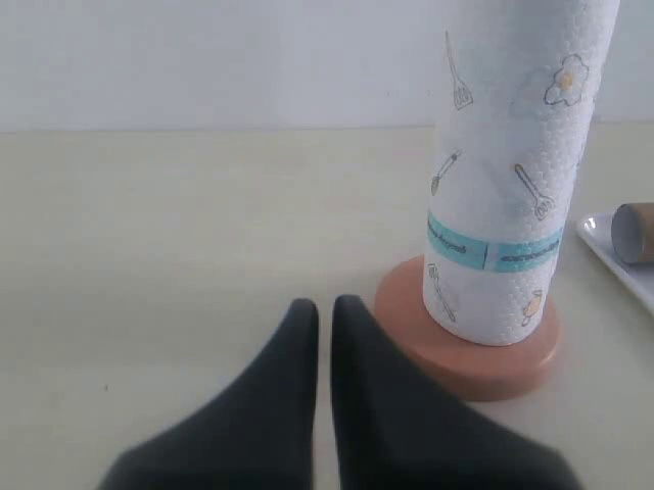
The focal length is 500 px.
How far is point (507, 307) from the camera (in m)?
0.29
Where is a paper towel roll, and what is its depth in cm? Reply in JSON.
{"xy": [523, 61], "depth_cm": 20.8}
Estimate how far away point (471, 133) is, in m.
0.24
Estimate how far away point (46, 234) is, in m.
0.48
